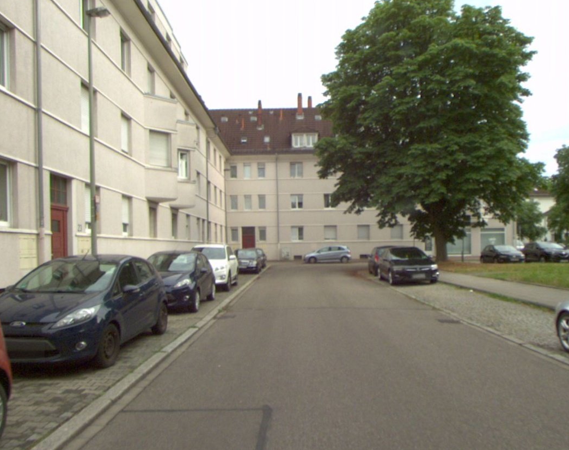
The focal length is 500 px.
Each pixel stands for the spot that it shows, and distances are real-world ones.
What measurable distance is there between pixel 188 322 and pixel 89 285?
2914 millimetres

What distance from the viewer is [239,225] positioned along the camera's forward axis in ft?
155

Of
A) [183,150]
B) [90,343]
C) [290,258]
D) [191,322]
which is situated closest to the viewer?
[90,343]

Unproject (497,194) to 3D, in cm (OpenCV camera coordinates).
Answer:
(1191, -166, 2765)

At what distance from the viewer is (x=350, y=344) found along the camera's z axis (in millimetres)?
8226

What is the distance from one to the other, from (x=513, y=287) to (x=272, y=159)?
3328 centimetres

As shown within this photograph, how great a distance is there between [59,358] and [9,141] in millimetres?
7109

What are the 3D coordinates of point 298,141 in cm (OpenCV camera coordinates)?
(147, -855, 5187)

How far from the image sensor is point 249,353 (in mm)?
7802

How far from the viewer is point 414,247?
46.9 metres

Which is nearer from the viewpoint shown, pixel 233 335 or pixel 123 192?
pixel 233 335

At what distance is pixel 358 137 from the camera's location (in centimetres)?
3322

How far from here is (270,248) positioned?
47092 millimetres

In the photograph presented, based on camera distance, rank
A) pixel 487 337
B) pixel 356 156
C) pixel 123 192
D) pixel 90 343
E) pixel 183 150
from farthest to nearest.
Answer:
1. pixel 356 156
2. pixel 183 150
3. pixel 123 192
4. pixel 487 337
5. pixel 90 343

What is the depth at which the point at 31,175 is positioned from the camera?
39.0 feet

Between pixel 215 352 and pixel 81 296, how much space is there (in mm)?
2354

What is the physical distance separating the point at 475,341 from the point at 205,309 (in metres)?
7.11

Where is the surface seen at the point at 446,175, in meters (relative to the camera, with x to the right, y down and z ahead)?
(8.54, -2.59, 26.06)

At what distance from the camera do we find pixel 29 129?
39.0ft

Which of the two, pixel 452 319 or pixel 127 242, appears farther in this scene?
pixel 127 242

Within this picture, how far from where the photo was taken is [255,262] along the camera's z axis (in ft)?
91.4

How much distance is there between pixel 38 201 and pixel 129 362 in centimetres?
657

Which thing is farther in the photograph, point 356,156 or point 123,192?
point 356,156
